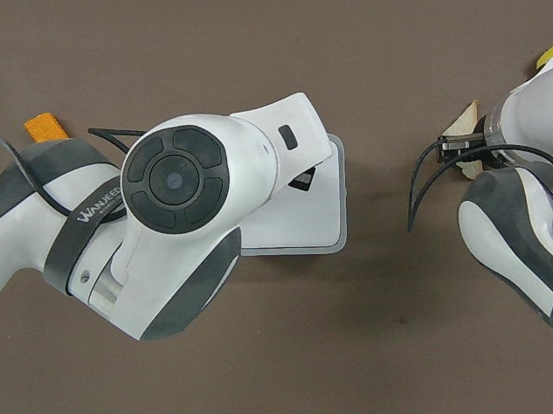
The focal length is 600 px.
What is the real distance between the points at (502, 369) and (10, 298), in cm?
68.9
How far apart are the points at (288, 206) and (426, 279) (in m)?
0.252
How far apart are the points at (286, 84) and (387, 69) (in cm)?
15.0
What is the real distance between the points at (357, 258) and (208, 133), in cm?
50.4
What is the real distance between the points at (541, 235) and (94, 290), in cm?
36.2
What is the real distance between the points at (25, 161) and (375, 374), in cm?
57.7
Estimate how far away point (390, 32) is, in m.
0.880
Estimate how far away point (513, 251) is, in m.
0.513
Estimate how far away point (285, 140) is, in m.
0.509
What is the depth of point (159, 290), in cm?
41.3
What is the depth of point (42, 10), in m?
0.882
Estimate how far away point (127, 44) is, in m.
0.881
